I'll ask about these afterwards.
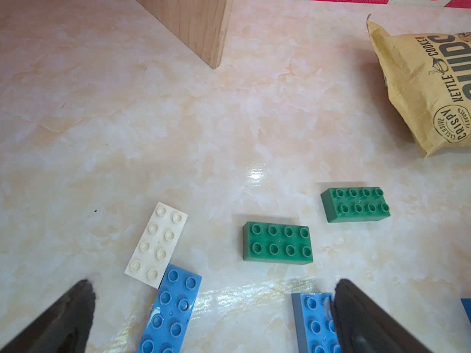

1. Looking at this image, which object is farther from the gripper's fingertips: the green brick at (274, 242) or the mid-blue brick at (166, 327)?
the green brick
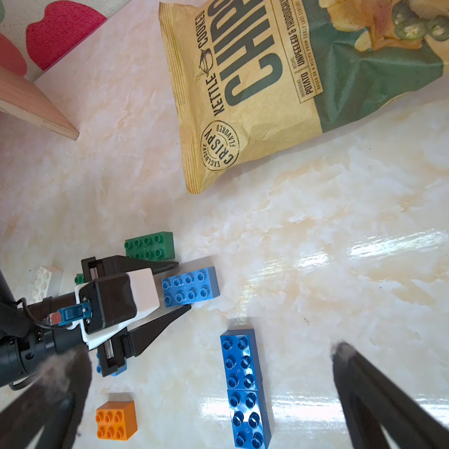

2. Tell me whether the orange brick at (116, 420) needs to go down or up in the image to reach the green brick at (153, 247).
up
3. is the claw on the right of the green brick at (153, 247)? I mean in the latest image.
yes
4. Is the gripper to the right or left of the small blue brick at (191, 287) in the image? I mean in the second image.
right
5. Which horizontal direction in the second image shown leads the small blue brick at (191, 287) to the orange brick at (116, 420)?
left
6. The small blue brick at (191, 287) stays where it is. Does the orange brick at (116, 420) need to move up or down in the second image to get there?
up
